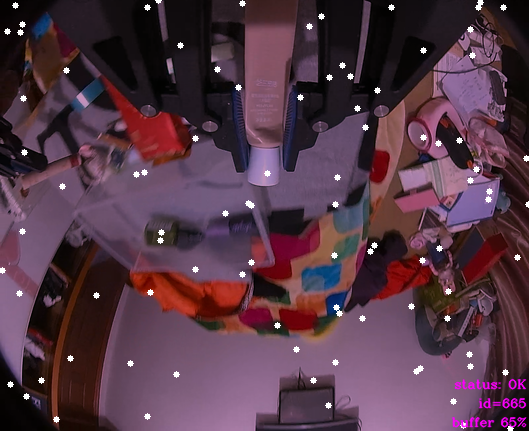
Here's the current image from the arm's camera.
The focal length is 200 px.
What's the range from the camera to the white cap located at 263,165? 116 millimeters
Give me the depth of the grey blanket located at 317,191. 261 millimeters
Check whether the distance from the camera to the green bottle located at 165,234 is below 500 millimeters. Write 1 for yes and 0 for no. 1
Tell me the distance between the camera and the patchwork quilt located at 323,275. 586 millimeters
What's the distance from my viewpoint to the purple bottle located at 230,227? 293 millimeters
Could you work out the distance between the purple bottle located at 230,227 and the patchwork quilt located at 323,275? 405 millimeters
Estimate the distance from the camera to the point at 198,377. 1271 millimeters
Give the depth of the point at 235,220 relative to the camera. 295 millimeters
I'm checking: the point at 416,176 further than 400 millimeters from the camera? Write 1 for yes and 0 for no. 1
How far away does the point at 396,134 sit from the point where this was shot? 342 millimeters
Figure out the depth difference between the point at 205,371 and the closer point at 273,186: 1056 millimeters
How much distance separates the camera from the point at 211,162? 174 millimeters
